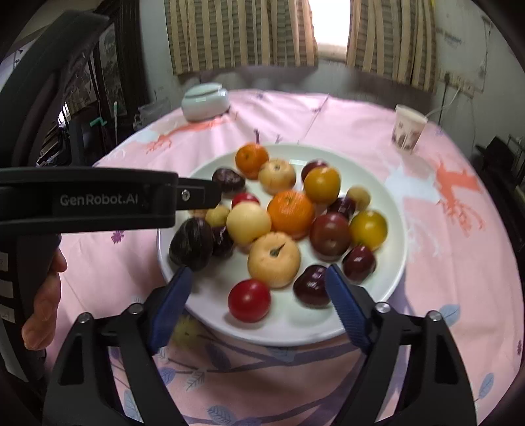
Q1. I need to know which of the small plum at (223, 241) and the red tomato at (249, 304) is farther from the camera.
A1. the small plum

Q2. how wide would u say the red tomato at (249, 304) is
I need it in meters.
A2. roughly 0.03 m

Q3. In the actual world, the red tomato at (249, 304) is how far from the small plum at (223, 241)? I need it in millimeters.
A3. roughly 68 mm

